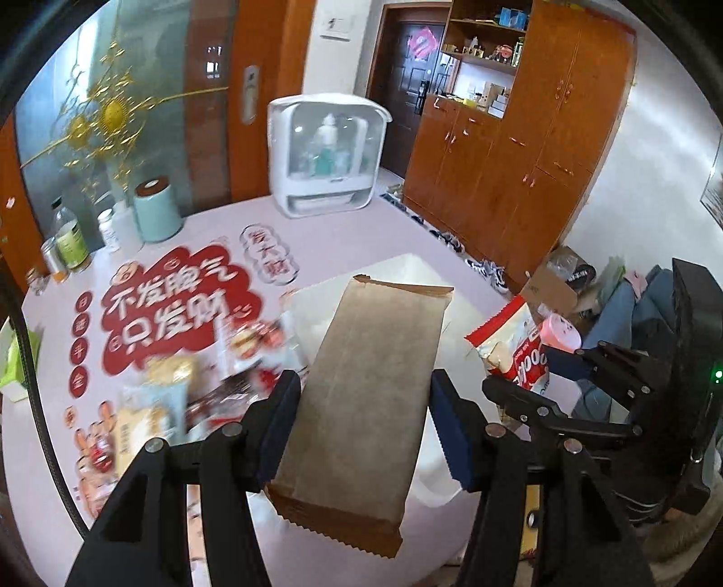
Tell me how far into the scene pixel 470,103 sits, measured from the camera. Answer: 57.7 in
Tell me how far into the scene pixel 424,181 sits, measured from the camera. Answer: 81.6 in
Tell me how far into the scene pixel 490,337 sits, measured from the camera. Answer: 5.9 in
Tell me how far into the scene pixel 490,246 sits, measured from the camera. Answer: 70.9 in
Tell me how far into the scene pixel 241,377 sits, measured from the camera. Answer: 13.3 in
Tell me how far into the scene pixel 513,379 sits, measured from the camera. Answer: 5.7 in
